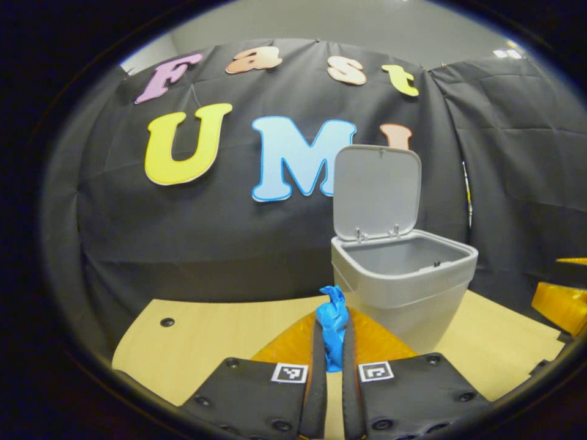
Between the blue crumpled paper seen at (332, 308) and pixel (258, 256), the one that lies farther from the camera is pixel (258, 256).
